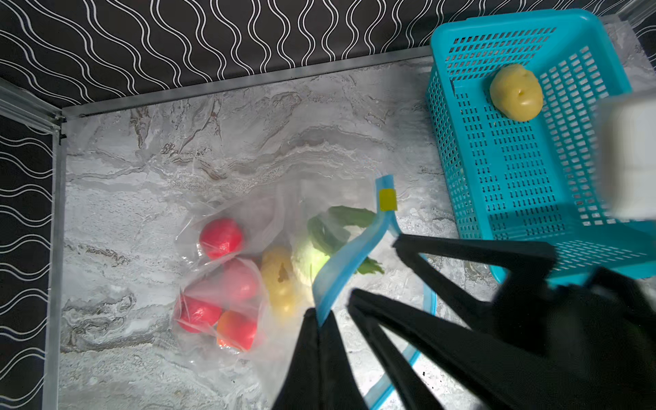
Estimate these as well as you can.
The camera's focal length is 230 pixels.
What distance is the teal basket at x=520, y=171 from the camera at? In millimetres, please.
399 millimeters

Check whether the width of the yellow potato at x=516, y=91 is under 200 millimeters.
yes

